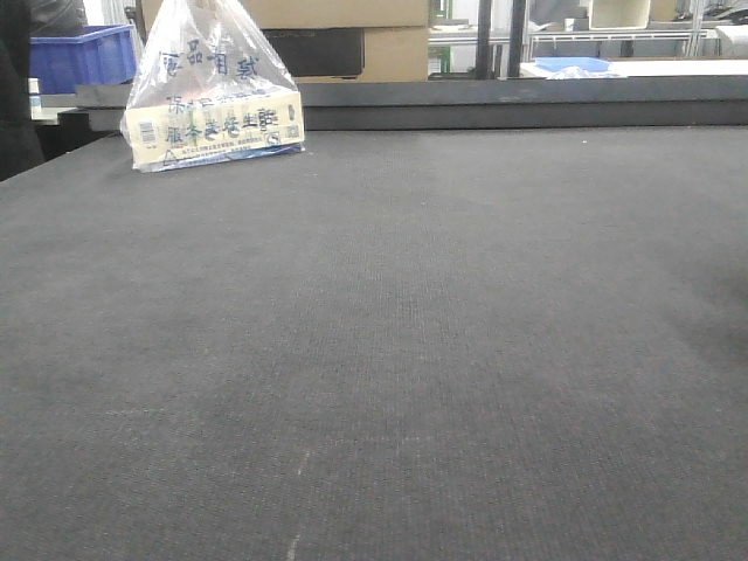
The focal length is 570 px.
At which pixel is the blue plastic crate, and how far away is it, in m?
(101, 54), 1.760 m
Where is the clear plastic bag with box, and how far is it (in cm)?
(205, 97), 77.9 cm
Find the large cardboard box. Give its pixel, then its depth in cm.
(395, 33), 97.6 cm
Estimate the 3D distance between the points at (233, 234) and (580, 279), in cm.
31.3
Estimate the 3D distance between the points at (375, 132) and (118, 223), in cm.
51.1
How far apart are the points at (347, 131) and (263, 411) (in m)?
0.77
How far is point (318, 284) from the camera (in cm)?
43.9
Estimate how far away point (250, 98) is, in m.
0.80
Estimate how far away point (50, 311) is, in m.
0.41
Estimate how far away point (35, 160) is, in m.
1.20
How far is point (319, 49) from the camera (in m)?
0.99
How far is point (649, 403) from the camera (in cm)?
30.1
